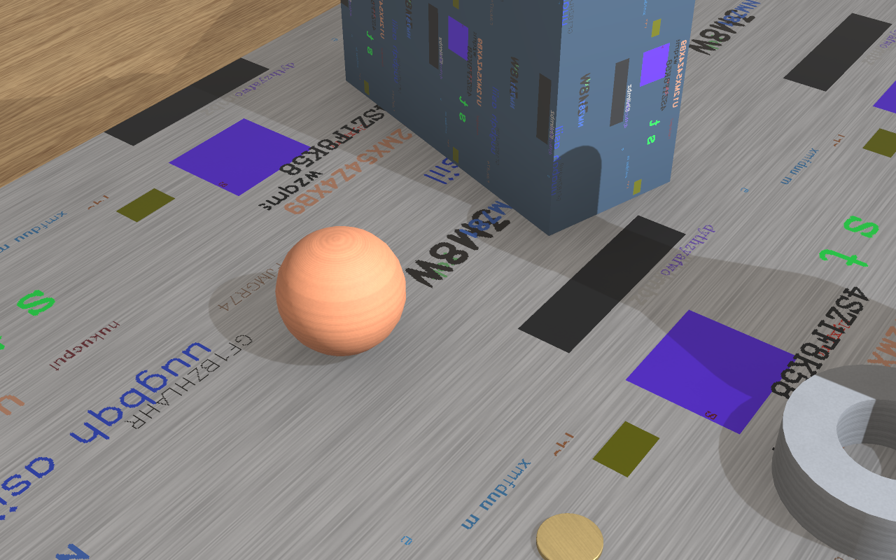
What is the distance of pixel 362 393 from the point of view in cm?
37.4

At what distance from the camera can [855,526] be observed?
12.43 inches

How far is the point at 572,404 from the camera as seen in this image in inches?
14.57

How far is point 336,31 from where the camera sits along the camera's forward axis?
57.2 cm

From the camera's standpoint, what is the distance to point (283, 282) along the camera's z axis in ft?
1.21

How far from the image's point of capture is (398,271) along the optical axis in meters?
0.37

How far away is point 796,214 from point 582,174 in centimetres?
8.9

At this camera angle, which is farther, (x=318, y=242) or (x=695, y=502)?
(x=318, y=242)

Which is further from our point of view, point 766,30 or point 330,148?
point 766,30

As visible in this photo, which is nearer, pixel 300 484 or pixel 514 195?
pixel 300 484

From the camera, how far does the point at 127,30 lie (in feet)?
7.07

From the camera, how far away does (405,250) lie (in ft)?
1.42

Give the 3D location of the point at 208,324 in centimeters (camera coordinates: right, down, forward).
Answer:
(-8.3, 1.5, 40.1)

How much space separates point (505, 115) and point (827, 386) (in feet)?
0.51

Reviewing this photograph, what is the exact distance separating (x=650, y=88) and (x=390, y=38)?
117 mm

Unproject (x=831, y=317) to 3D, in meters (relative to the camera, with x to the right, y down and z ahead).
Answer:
(0.133, 0.013, 0.402)

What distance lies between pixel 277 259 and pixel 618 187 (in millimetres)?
134
